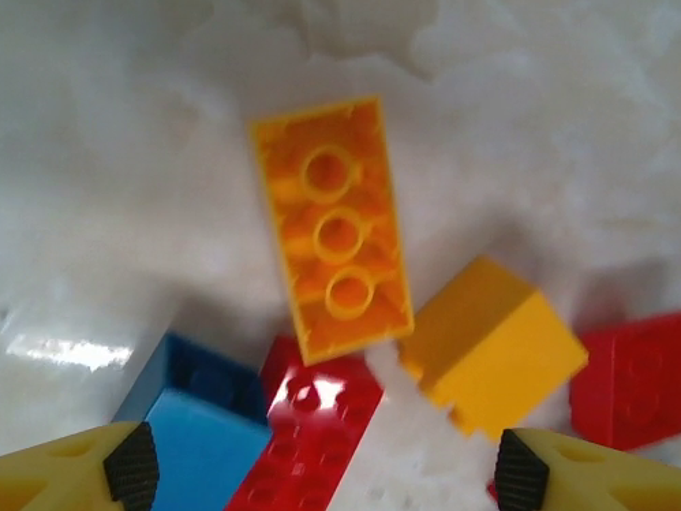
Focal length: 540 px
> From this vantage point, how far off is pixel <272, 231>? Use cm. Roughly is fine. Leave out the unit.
15
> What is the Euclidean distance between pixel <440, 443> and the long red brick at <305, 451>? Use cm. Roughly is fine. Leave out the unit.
6
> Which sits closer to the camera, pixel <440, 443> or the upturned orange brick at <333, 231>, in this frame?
upturned orange brick at <333, 231>
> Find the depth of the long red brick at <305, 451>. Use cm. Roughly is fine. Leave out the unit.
16
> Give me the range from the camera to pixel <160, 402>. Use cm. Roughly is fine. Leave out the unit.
13
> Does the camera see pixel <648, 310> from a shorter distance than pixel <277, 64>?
No
